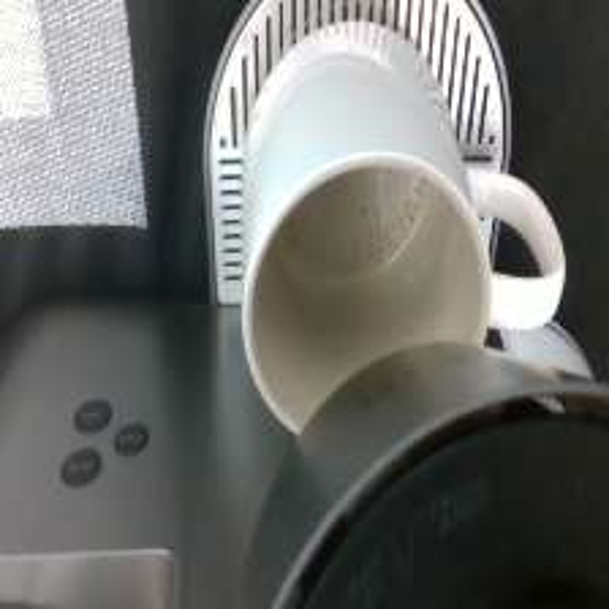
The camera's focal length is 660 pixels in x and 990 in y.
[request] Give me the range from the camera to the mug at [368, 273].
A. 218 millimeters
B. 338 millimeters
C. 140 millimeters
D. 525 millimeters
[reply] B
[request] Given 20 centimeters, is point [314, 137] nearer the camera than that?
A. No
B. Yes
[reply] A
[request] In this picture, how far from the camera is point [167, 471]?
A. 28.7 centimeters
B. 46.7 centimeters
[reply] A
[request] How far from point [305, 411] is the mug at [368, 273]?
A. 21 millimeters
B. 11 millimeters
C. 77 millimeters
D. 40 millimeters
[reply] C
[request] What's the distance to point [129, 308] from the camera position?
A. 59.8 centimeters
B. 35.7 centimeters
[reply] B
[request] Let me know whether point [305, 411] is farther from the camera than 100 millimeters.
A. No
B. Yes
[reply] B
